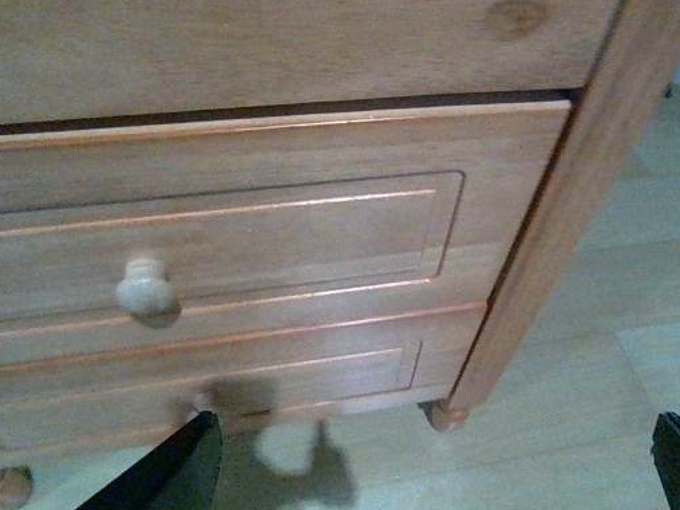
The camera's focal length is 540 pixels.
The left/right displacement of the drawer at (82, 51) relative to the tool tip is 9.8 cm left.
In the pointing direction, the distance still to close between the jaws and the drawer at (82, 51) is 9.6 cm.
